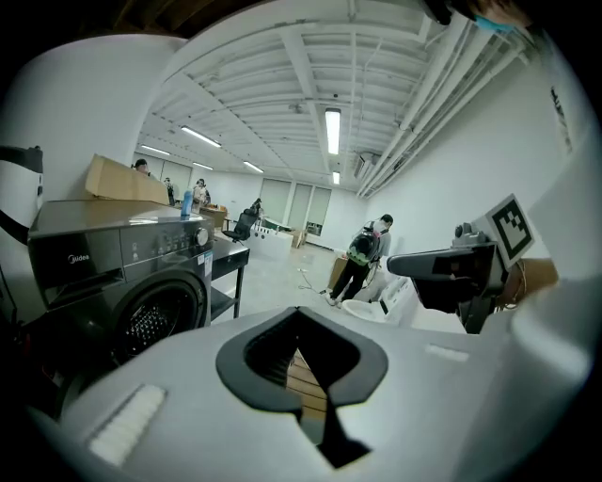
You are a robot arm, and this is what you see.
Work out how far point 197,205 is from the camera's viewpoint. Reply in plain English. Roughly 11.1 feet.
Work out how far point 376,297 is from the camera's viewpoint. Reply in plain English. Roughly 6.4 feet.
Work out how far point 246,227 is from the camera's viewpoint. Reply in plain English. Roughly 10.5 feet.
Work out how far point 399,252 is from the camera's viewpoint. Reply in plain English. Roughly 6.0 feet.
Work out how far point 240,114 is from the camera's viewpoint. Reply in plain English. Roughly 6.5 feet.
